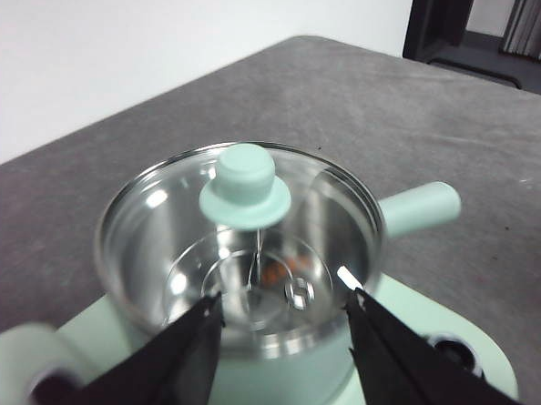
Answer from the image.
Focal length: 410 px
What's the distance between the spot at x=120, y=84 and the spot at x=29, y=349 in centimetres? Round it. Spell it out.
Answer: Forty-six centimetres.
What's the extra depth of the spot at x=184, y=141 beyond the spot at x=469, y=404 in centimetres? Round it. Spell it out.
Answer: Fifty centimetres.
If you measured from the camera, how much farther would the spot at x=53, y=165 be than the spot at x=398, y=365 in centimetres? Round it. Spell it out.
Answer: Forty-five centimetres.
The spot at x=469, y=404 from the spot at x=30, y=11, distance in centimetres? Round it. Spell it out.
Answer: Fifty-eight centimetres.
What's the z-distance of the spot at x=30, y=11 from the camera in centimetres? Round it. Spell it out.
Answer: Forty-eight centimetres.
